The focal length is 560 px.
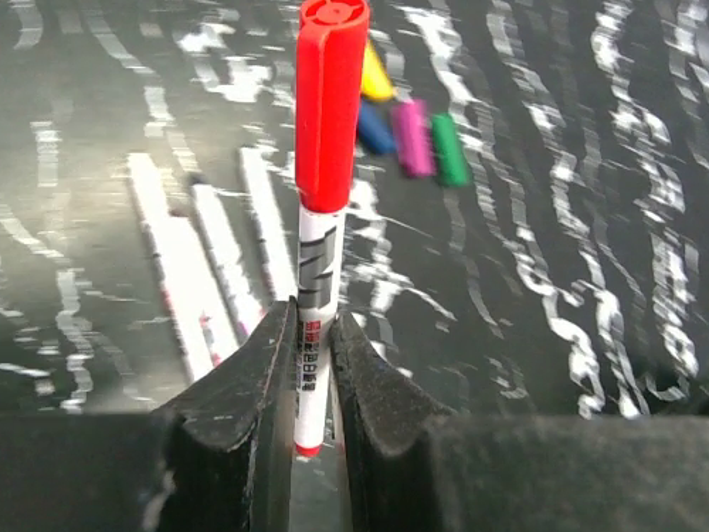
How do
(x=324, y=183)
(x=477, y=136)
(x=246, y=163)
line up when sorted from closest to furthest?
(x=324, y=183) → (x=246, y=163) → (x=477, y=136)

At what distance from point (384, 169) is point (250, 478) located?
253 millimetres

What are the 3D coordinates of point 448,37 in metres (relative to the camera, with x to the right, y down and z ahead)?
(0.056, -0.137, 0.332)

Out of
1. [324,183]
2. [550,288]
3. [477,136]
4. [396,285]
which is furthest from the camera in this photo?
[550,288]

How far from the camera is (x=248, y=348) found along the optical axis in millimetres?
111

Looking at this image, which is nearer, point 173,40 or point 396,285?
point 173,40

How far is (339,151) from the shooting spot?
4.12 inches

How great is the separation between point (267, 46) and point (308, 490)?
22.0 cm

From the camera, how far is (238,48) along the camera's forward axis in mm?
264

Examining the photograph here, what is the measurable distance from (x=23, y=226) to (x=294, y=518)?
0.18m

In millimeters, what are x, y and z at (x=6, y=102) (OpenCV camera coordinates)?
(-140, -65, 212)

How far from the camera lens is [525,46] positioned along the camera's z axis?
36.6 cm

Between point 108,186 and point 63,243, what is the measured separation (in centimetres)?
3.0

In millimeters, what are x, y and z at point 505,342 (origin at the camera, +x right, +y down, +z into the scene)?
(91, 46, 345)

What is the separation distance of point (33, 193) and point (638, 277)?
393 millimetres

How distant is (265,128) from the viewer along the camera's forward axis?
0.884ft

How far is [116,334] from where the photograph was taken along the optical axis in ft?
0.76

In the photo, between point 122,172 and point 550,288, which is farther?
point 550,288

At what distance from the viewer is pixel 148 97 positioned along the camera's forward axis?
24.1 cm

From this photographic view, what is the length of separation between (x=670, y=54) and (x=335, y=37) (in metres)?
0.46

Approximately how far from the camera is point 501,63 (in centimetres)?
35.4

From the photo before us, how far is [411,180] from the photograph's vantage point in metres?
0.31
